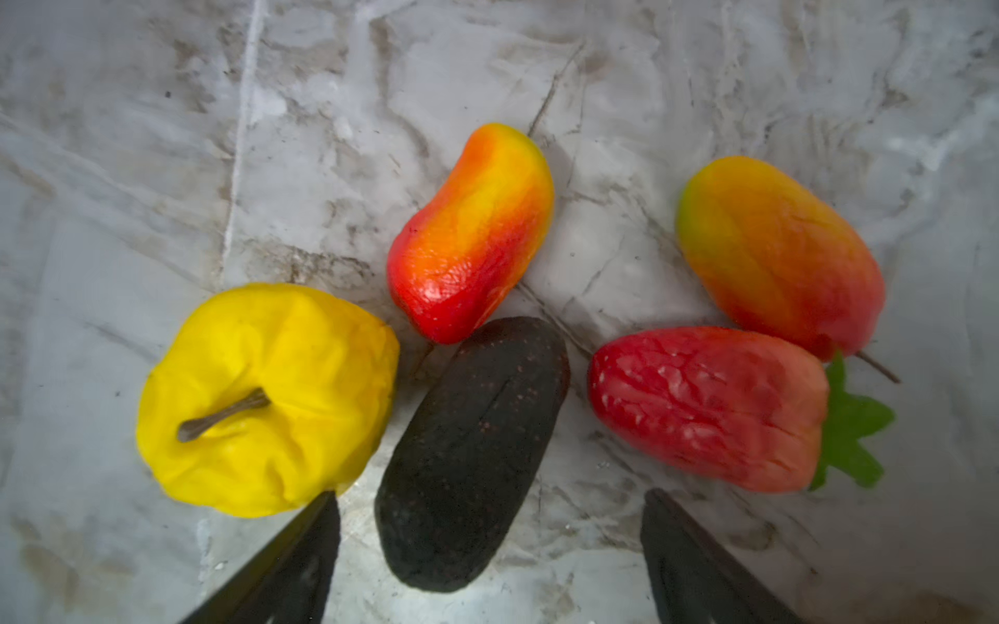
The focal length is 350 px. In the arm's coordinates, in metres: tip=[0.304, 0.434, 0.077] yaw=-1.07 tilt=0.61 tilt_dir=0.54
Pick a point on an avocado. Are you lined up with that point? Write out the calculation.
Avocado: at (470, 454)
Spot straight below the gripper: (488, 507)
Error right in the image: about -0.004 m
Error up in the image: about 0.013 m
Image right, in the arm's axes = (cos(yaw), sin(yaw)) = (cos(-1.07), sin(-1.07)) = (0.480, -0.877)
Image up, in the arm's axes = (-sin(yaw), cos(yaw)) = (0.877, 0.480)
Move = error right * image right + error up * image up = -0.004 * (0.480, -0.877) + 0.013 * (0.877, 0.480) = (0.009, 0.010) m
Goal = tip + move = (0.304, 0.434) + (0.009, 0.010) = (0.313, 0.444) m
Length of the move = sqrt(0.009^2 + 0.010^2) = 0.013 m
Lined up (within 0.02 m)? 0.013 < 0.02, so yes
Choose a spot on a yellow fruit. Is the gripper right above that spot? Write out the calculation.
Yellow fruit: at (264, 399)
Spot straight below the gripper: (488, 507)
Error right in the image: about -0.061 m
Error up in the image: about 0.026 m
Image right, in the arm's axes = (cos(yaw), sin(yaw)) = (cos(-1.07), sin(-1.07)) = (0.480, -0.877)
Image up, in the arm's axes = (-sin(yaw), cos(yaw)) = (0.877, 0.480)
Move = error right * image right + error up * image up = -0.061 * (0.480, -0.877) + 0.026 * (0.877, 0.480) = (-0.006, 0.066) m
Goal = tip + move = (0.304, 0.434) + (-0.006, 0.066) = (0.298, 0.500) m
Length of the move = sqrt((-0.006)^2 + 0.066^2) = 0.066 m
Lined up (within 0.02 m)? 0.066 >= 0.02, so no
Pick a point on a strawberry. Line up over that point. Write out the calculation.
Strawberry: at (703, 407)
Spot straight below the gripper: (488, 507)
Error right in the image: about 0.068 m
Error up in the image: about 0.023 m
Image right, in the arm's axes = (cos(yaw), sin(yaw)) = (cos(-1.07), sin(-1.07)) = (0.480, -0.877)
Image up, in the arm's axes = (-sin(yaw), cos(yaw)) = (0.877, 0.480)
Move = error right * image right + error up * image up = 0.068 * (0.480, -0.877) + 0.023 * (0.877, 0.480) = (0.053, -0.049) m
Goal = tip + move = (0.304, 0.434) + (0.053, -0.049) = (0.357, 0.385) m
Length of the move = sqrt(0.053^2 + (-0.049)^2) = 0.072 m
Lined up to begin with (within 0.02 m)? 0.072 >= 0.02, so no
